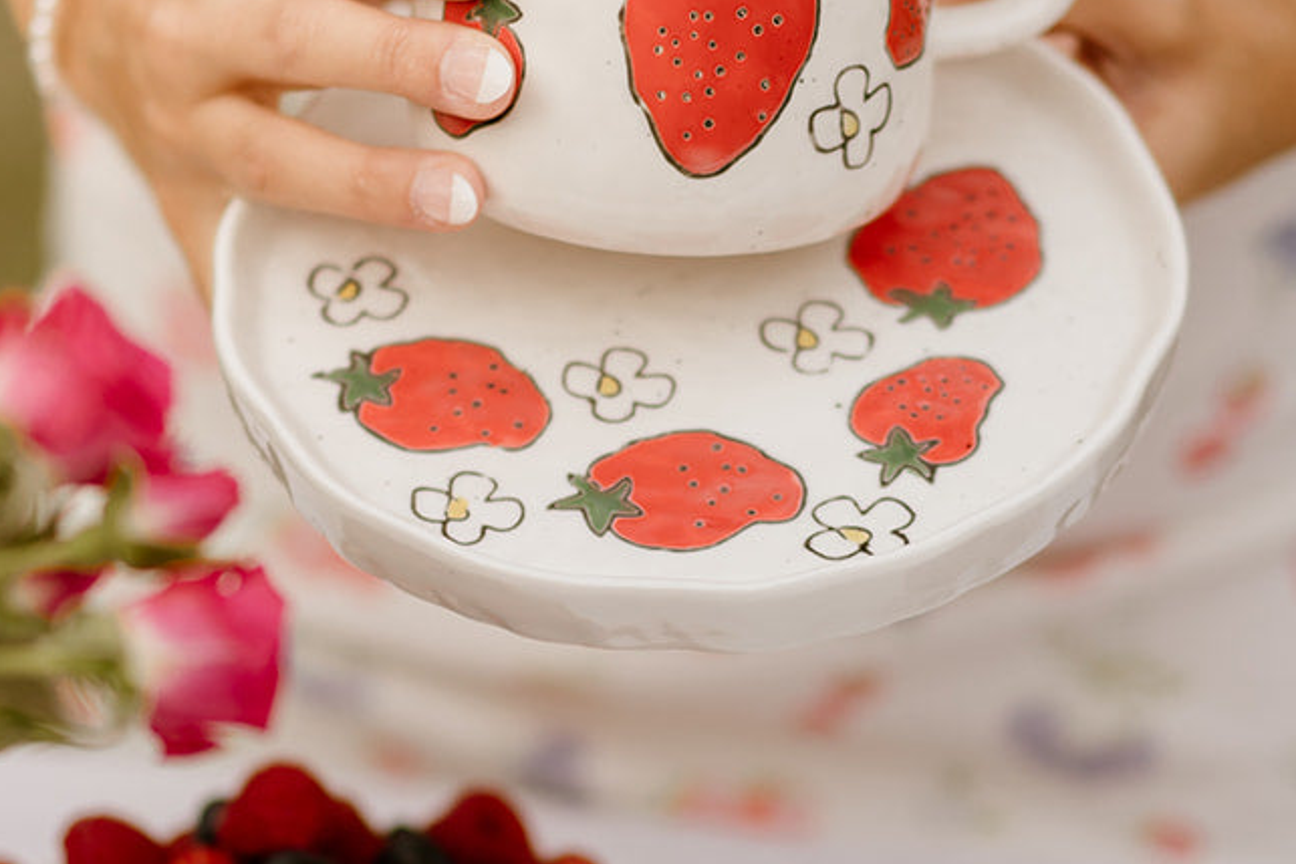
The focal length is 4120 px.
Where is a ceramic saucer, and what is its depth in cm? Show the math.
Pixel: (726, 385)
Edge pixels: (263, 454), (1182, 317)
Size in pixels = sqrt((1182 - 263)^2 + (454 - 317)^2) = 929 px
Actual size ≈ 14.9 cm
Depth = focal length * actual size / size in pixels = 4120 * 14.9 / 929 = 66.1 cm
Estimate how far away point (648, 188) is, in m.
0.640
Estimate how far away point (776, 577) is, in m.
0.612
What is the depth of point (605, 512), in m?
0.634
